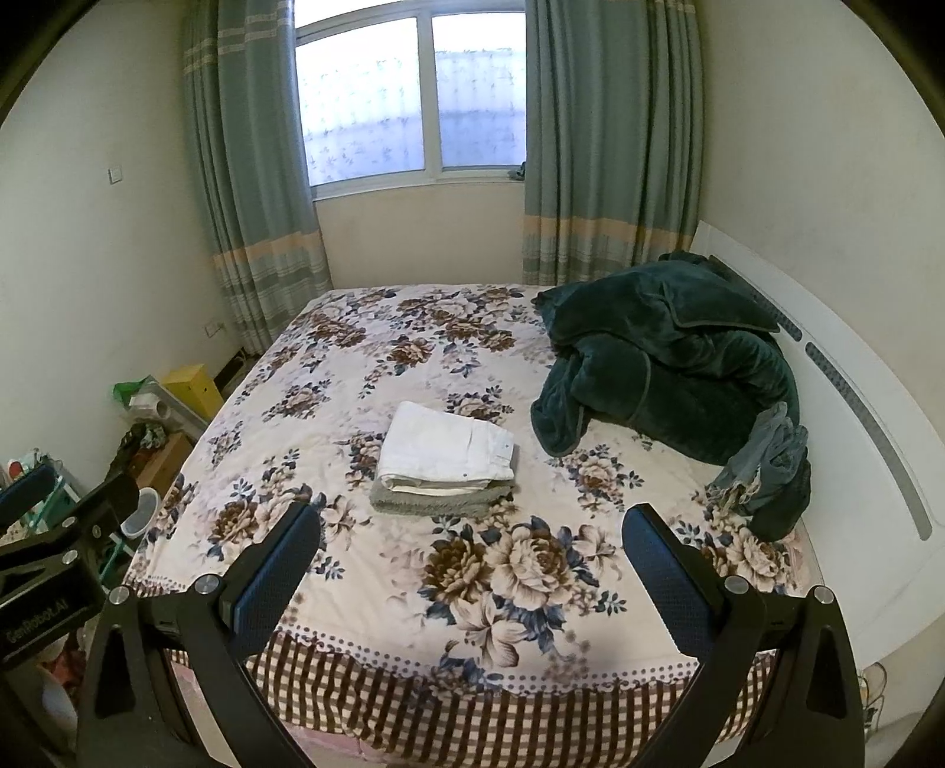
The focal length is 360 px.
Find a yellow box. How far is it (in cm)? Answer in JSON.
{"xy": [188, 382], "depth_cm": 143.0}
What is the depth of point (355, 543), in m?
0.711
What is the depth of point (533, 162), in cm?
139.3
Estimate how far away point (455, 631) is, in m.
0.567
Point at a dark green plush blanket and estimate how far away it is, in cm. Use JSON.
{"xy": [664, 350], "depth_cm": 86.4}
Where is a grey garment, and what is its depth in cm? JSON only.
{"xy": [395, 502], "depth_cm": 75.6}
